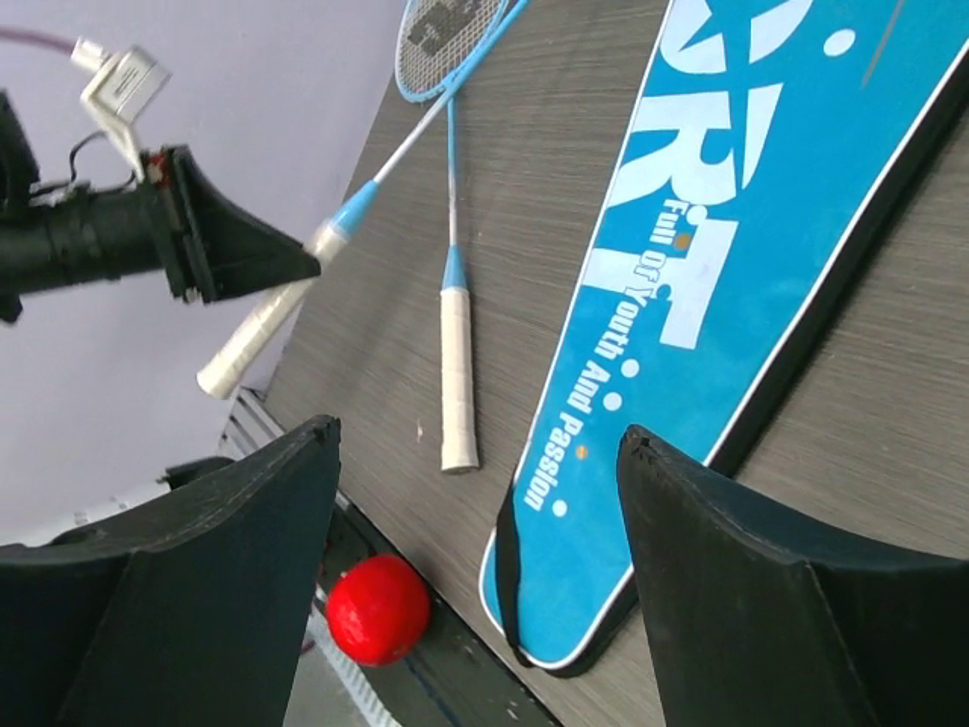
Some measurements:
Q: Give the pixel coordinates of a red ball.
A: (376, 608)
